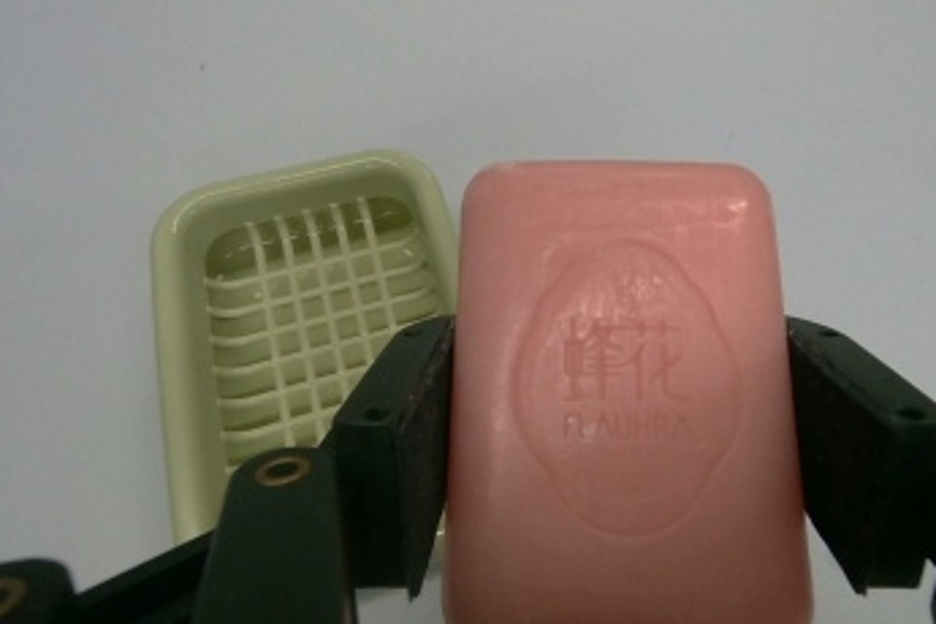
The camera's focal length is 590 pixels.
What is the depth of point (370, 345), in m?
0.175
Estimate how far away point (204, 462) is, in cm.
14.7
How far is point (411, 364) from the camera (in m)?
0.080
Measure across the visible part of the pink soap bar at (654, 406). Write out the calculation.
Actual size ≈ 4.7 cm
Edges: (454, 406), (790, 406)
Size in the image = 790 - 454 = 336 px
